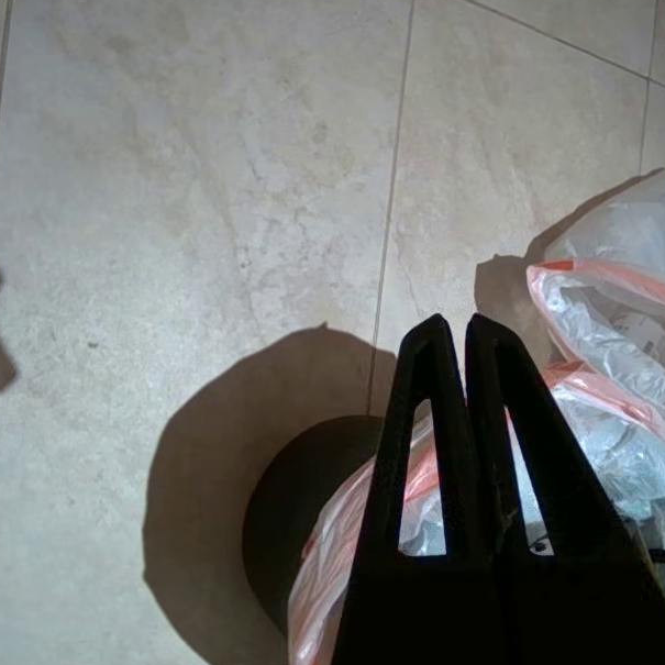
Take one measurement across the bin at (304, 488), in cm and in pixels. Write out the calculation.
Physical span ~ 15.8 cm
Edges: (253, 593), (341, 416)
Span in pixels = sqrt((341 - 253)**2 + (593 - 416)**2) = 198 px
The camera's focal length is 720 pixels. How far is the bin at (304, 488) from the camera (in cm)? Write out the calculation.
Depth = focal length * physical span / span in pixels = 720 * 15.8 / 198 = 57.5 cm
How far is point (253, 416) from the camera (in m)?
0.580
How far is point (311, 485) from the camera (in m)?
0.509
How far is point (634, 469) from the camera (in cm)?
41.0
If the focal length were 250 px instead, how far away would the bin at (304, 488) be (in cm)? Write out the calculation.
Depth = focal length * physical span / span in pixels = 250 * 15.8 / 198 = 19.9 cm
